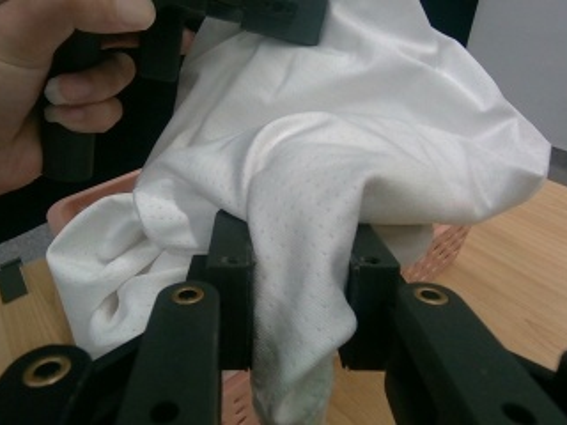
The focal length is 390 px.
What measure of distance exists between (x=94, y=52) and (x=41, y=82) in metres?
0.030

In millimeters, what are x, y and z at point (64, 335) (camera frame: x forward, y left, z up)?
(289, 173, -97)

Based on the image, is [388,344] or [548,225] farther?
[548,225]

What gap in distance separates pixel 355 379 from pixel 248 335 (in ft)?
0.710

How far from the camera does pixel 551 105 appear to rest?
1.556m

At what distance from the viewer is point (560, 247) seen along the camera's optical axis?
0.373 metres

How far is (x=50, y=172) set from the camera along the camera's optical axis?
0.193 meters

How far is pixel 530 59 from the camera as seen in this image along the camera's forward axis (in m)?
1.540

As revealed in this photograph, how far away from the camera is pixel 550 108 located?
156.7cm

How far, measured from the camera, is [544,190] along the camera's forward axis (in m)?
0.441

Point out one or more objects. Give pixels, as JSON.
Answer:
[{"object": "cloth", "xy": [337, 151]}]

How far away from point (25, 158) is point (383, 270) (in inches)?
7.50

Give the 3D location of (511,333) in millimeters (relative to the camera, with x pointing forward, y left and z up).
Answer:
(300, -169, -91)

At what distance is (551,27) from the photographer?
1456 millimetres

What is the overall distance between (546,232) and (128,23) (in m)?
0.404

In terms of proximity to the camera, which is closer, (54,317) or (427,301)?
(427,301)

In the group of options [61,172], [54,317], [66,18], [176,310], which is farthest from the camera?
[54,317]

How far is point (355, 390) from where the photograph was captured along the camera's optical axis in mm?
263
